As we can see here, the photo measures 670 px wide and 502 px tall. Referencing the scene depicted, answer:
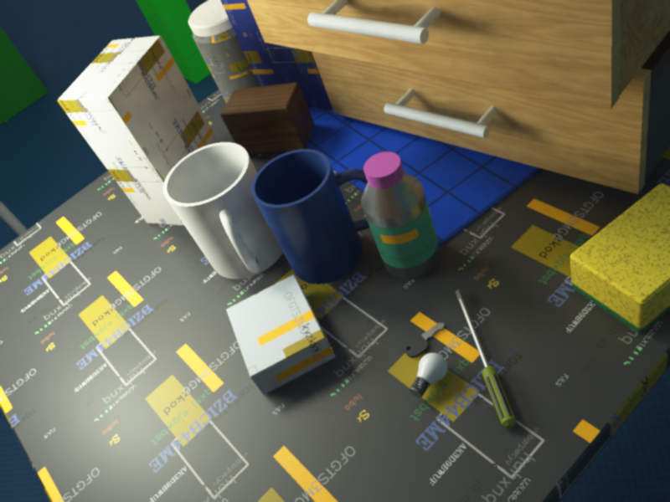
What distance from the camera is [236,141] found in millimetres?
767

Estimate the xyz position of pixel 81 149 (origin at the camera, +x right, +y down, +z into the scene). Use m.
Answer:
(-1.017, -0.409, 2.598)

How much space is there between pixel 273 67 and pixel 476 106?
0.281 m

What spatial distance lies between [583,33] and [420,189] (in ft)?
0.563

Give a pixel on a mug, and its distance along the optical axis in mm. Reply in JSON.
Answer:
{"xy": [312, 219], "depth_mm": 550}

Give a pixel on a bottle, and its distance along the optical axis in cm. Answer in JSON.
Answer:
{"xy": [399, 217], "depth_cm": 52.3}

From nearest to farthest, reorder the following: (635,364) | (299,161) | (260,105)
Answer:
(635,364) → (299,161) → (260,105)

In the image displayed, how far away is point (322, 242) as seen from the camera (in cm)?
57.0

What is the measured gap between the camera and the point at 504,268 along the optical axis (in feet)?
1.831

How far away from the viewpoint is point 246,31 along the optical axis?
0.747m

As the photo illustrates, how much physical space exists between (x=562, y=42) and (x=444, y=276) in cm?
22.3

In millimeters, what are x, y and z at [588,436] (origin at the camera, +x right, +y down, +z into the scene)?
(173, 127, 443)

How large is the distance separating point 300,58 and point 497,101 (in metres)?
0.264

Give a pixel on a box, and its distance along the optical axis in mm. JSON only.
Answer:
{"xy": [279, 335], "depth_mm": 544}

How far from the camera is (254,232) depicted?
0.612 metres

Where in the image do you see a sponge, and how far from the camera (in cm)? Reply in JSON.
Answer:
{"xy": [630, 263], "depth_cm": 47.6}

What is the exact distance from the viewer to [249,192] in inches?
23.30

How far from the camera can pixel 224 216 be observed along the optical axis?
572mm

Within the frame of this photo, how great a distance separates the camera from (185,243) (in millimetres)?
710

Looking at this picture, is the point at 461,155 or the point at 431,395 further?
the point at 461,155

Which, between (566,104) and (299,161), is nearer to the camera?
(566,104)
